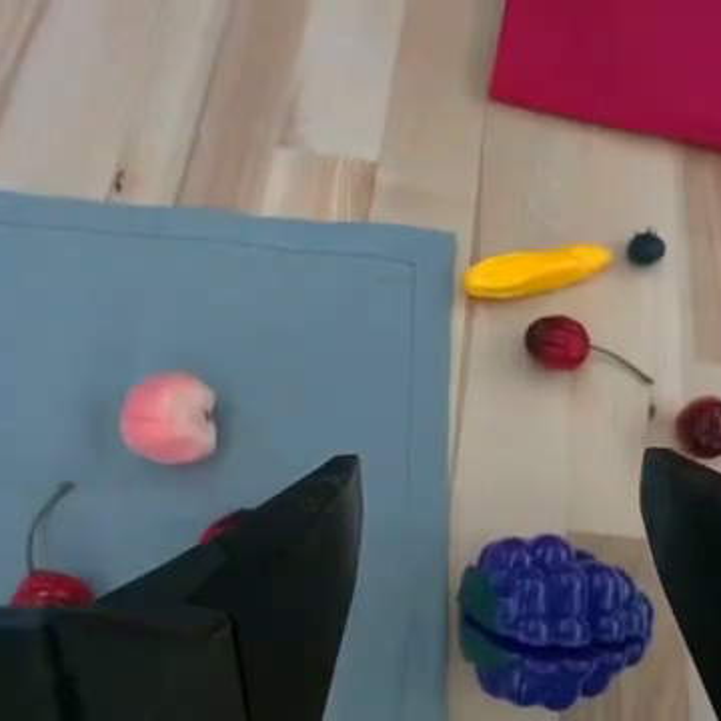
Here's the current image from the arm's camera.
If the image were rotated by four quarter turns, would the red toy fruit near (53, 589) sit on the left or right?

left

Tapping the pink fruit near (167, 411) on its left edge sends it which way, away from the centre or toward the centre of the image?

toward the centre

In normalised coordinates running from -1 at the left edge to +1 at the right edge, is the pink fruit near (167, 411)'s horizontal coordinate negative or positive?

negative

